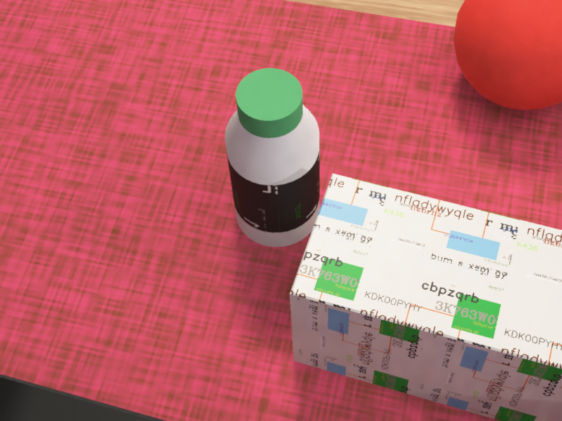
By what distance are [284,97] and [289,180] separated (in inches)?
1.70

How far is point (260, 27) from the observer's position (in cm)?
57.6

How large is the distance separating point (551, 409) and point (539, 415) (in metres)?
0.011

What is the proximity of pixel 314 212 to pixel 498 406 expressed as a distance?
134 millimetres

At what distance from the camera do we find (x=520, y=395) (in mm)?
410

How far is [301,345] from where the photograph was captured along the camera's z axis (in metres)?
0.441

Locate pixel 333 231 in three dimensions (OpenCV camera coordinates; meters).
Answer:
(0.023, 0.009, 0.412)

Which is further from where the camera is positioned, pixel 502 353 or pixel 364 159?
pixel 364 159

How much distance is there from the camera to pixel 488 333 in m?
0.384

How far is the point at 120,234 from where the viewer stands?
502 millimetres

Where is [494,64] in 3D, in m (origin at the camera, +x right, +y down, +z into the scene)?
(0.112, -0.076, 0.490)

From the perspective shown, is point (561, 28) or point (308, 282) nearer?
point (308, 282)

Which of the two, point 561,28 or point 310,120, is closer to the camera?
point 310,120

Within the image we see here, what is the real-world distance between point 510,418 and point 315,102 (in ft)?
0.692

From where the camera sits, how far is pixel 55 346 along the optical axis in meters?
0.469

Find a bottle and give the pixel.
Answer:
[273, 159]

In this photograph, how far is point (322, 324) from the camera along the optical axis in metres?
0.413

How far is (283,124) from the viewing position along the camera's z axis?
0.418 metres
